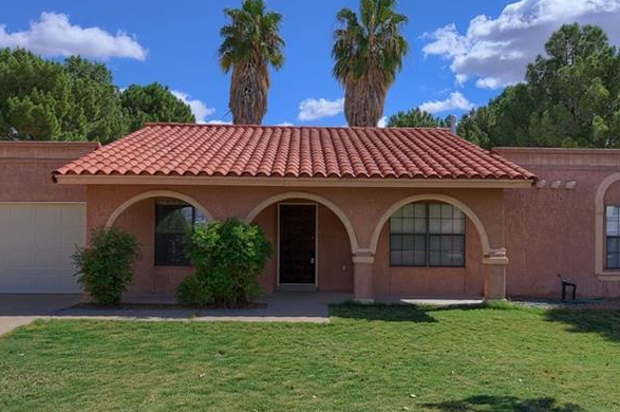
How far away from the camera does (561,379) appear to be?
22.4 feet

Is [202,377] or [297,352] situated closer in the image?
[202,377]

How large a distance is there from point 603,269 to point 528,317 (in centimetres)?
433

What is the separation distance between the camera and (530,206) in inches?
568

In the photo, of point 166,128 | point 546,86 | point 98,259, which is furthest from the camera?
point 546,86

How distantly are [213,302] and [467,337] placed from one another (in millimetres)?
5390

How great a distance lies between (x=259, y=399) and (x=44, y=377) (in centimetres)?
270

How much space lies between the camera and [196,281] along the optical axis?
11687 millimetres

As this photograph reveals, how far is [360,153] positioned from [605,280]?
274 inches

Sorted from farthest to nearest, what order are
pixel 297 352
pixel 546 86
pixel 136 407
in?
1. pixel 546 86
2. pixel 297 352
3. pixel 136 407

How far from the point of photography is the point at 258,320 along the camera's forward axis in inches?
413

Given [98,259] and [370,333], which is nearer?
[370,333]

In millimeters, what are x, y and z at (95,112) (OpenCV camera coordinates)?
(-10356, -4488, 28145)

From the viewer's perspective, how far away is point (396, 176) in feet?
41.0

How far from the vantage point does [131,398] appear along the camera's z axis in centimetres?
591

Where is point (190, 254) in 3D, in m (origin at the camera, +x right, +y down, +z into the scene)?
(-2.46, 1.00, 11.85)

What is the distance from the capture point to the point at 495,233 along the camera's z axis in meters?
13.0

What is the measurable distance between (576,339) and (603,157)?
686cm

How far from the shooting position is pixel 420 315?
11.4 m

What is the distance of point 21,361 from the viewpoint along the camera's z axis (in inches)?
291

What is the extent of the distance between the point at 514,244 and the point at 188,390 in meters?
10.5

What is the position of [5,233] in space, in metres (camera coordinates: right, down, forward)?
(-7.79, 0.73, 14.78)
